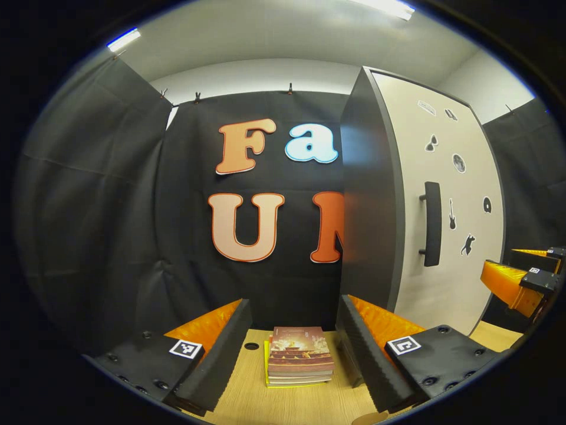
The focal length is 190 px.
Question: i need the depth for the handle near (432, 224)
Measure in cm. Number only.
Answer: 21.9

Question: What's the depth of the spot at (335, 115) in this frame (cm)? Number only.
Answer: 81.3

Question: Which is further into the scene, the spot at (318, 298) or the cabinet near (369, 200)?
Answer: spot at (318, 298)

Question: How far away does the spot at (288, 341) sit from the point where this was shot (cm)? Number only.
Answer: 45.2

